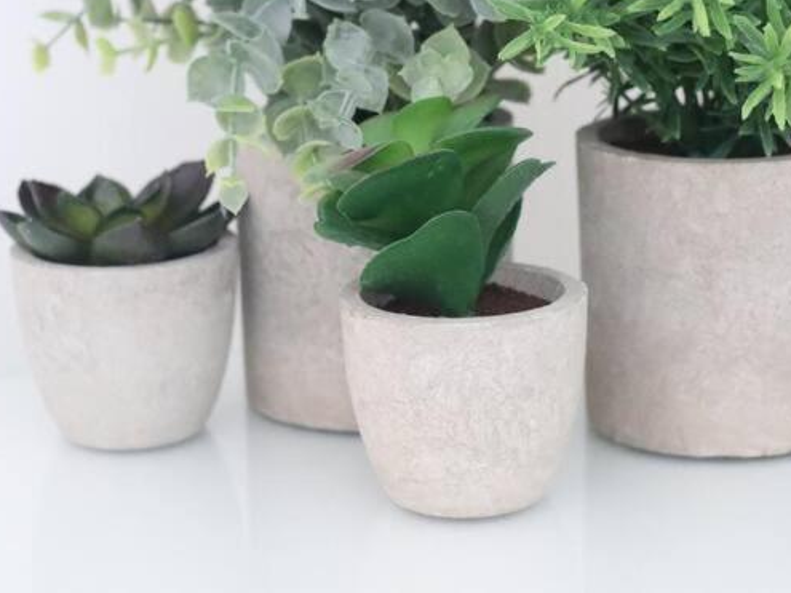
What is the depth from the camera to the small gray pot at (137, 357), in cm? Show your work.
Edge pixels: (16, 320), (236, 320)
True size across the line of sight: about 7.0 cm
Size in the image = 236 - 16 = 220 px
Focal length: about 3610 px
Distance = focal length * true size / size in the image = 3610 * 7.0 / 220 = 114.9 cm
